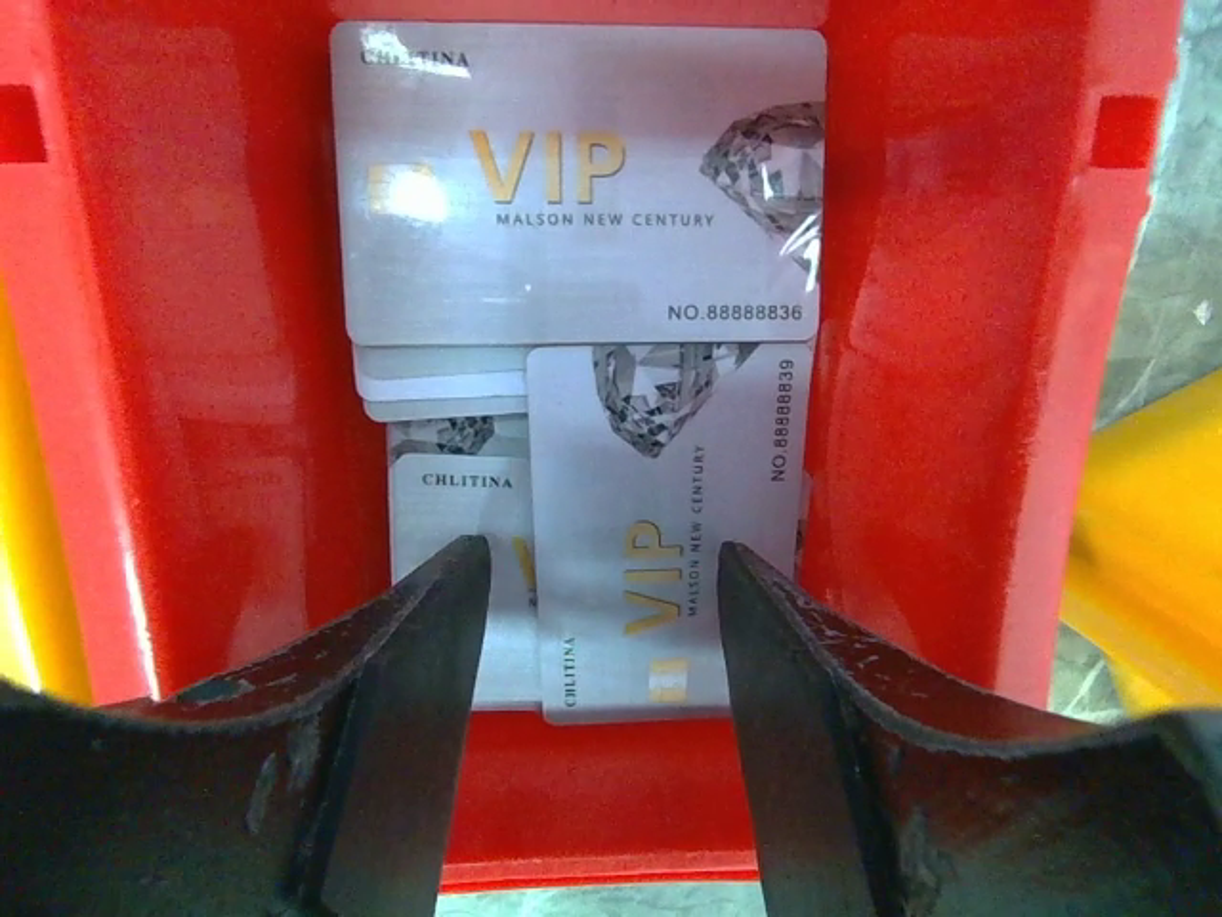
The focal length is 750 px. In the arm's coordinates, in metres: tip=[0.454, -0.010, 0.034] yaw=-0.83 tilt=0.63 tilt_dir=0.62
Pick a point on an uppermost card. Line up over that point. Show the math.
Uppermost card: at (659, 518)
Where the gripper would land: (613, 551)
Gap right in the image ≈ 0.010 m
Gap up in the image ≈ 0.008 m
Image right, in the arm's axes = (cos(yaw), sin(yaw)) = (cos(-0.83), sin(-0.83)) = (0.675, -0.738)
Image up, in the arm's axes = (-sin(yaw), cos(yaw)) = (0.738, 0.675)
Move = gap right * image right + gap up * image up = 0.010 * (0.675, -0.738) + 0.008 * (0.738, 0.675) = (0.013, -0.002) m
Goal = tip + move = (0.454, -0.010) + (0.013, -0.002) = (0.467, -0.012) m
Length of the move = sqrt(0.013^2 + (-0.002)^2) = 0.013 m
Lined up before the move (within 0.02 m)? 0.013 < 0.02, so yes
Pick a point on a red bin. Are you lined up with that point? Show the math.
Red bin: at (212, 344)
Where the gripper would land: (613, 551)
Gap right in the image ≈ -0.057 m
Gap up in the image ≈ 0.046 m
Image right, in the arm's axes = (cos(yaw), sin(yaw)) = (cos(-0.83), sin(-0.83)) = (0.675, -0.738)
Image up, in the arm's axes = (-sin(yaw), cos(yaw)) = (0.738, 0.675)
Move = gap right * image right + gap up * image up = -0.057 * (0.675, -0.738) + 0.046 * (0.738, 0.675) = (-0.005, 0.073) m
Goal = tip + move = (0.454, -0.010) + (-0.005, 0.073) = (0.449, 0.063) m
Length of the move = sqrt((-0.005)^2 + 0.073^2) = 0.073 m
Lined up (within 0.02 m)? 0.073 >= 0.02, so no
